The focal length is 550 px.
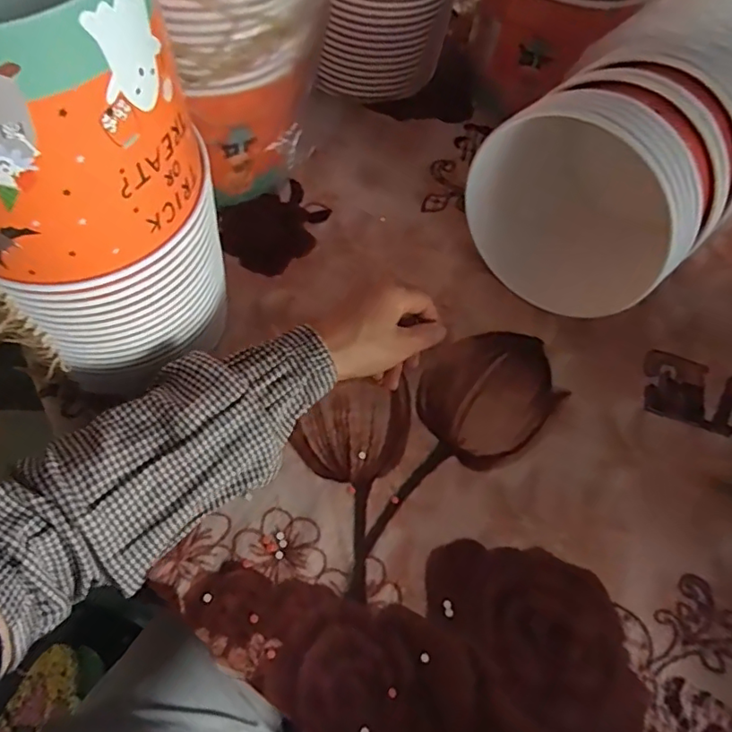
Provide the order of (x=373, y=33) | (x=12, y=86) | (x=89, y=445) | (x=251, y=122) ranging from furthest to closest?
(x=373, y=33), (x=251, y=122), (x=89, y=445), (x=12, y=86)

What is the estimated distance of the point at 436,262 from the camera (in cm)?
51.7

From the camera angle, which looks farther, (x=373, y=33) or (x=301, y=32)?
(x=373, y=33)

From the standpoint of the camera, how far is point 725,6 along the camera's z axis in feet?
1.43

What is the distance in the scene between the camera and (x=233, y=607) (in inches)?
13.77

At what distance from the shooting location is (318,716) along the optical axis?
33.3 cm

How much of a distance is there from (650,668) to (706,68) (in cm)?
41.4

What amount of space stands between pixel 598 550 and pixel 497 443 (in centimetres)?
9.9

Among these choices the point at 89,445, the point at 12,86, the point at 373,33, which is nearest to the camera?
the point at 12,86

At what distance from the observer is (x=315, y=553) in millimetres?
374

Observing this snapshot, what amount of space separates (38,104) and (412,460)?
321 millimetres

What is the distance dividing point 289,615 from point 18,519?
0.18 metres

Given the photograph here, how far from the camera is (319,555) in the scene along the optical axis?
374 millimetres

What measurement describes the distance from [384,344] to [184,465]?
170 mm

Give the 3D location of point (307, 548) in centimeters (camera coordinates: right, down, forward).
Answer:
(-4.2, 12.7, 37.5)

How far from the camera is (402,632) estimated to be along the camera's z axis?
36.2 centimetres

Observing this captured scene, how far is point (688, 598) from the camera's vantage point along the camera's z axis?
1.324 feet

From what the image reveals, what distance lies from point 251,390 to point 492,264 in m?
0.27

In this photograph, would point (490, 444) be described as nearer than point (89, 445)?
No

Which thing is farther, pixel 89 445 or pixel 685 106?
pixel 685 106

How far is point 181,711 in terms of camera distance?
1.520ft

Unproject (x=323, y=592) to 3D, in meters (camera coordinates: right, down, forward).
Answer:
(-0.030, 0.152, 0.363)

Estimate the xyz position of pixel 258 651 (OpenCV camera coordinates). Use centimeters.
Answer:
(-7.0, 18.3, 34.1)
